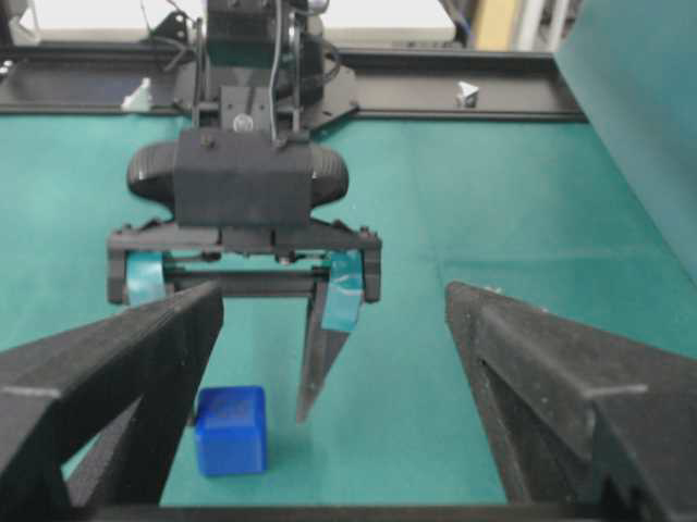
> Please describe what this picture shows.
The picture shows a wrist-camera view of a green work surface on which a blue block lies near a second, black robotic gripper, with dark gripper jaws in the foreground.
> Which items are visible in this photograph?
A blue block, a black robotic gripper with teal tape on it, a green work surface, and the dark jaws of the camera's own gripper are visible.
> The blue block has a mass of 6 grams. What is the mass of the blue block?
6 grams
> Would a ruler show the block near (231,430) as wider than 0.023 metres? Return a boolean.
true
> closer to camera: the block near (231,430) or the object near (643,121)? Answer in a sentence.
The nearer to the camera, of the block near (231,430) and the object near (643,121), is the block.
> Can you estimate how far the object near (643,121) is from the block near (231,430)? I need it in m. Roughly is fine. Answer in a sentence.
The real-world distance between the block near (231,430) and the object near (643,121) is approximately 0.47 metres.
